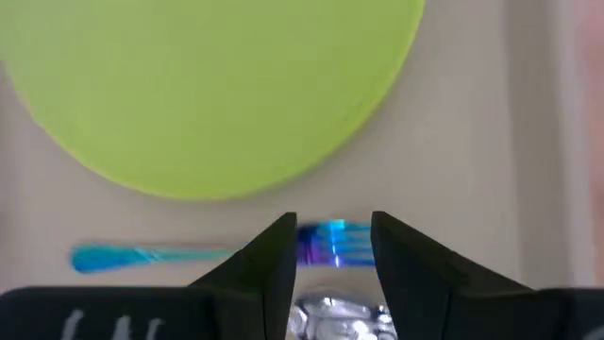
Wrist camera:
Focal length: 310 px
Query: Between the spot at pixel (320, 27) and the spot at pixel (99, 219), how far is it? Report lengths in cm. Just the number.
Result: 17.7
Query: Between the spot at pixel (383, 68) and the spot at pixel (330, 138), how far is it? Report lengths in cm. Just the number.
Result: 4.4
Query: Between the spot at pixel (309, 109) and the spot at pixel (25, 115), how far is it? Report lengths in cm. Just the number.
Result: 18.3
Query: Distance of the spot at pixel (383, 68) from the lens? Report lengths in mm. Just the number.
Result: 154
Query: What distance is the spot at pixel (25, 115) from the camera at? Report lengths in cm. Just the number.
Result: 19.5
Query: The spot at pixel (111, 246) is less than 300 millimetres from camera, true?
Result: yes
